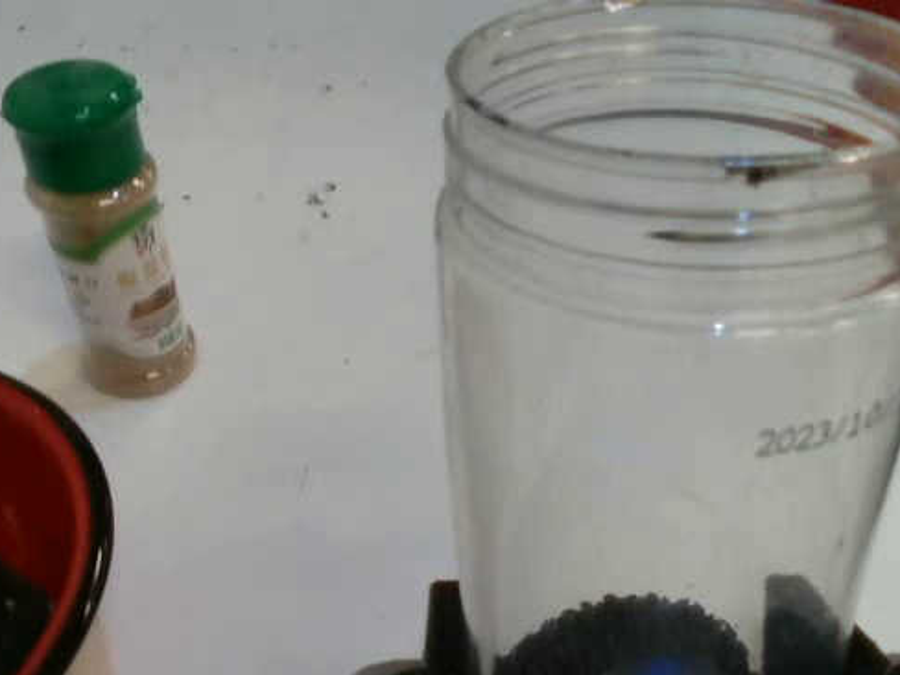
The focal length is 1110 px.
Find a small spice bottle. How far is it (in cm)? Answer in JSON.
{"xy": [69, 111], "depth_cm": 30.5}
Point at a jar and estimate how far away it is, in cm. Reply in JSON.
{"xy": [699, 198], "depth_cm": 10.6}
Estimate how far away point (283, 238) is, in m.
0.436
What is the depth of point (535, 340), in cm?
12.2
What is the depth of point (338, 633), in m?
0.300
